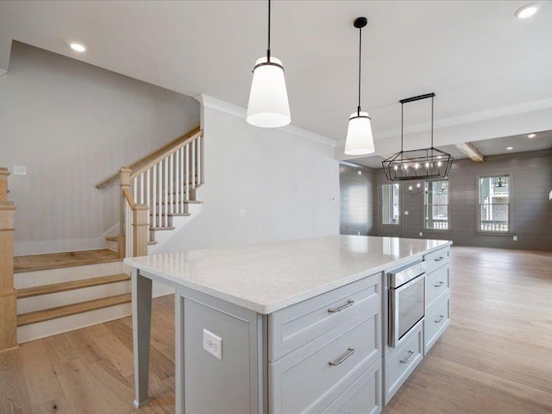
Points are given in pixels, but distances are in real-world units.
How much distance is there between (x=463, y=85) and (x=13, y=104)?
5.78m

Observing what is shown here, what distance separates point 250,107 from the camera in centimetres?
154

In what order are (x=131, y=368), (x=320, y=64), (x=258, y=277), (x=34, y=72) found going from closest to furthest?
(x=258, y=277), (x=131, y=368), (x=320, y=64), (x=34, y=72)

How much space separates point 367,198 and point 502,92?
667cm

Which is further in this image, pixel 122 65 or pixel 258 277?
pixel 122 65

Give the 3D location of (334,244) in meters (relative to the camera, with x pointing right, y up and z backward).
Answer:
(0.48, -0.31, -2.36)

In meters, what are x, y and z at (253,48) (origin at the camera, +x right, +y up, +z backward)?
(-0.22, 1.61, -2.93)

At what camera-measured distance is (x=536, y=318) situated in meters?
2.92

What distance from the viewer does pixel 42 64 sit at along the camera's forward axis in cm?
398

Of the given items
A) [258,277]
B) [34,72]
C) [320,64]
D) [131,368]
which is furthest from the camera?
[34,72]

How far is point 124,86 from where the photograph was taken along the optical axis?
4.70 m

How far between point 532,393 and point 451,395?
1.68 feet

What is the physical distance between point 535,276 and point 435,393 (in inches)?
177

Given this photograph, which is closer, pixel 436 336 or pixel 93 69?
pixel 436 336

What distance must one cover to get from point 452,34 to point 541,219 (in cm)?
781

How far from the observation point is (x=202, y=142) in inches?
166

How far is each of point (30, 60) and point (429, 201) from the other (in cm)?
1057

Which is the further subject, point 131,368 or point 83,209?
point 83,209

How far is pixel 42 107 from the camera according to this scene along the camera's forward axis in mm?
3965

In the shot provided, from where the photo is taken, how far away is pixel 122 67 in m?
3.35

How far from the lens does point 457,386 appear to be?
6.03ft

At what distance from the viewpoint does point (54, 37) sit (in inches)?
109

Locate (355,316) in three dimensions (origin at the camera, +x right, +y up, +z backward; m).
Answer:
(0.37, -0.51, -1.33)
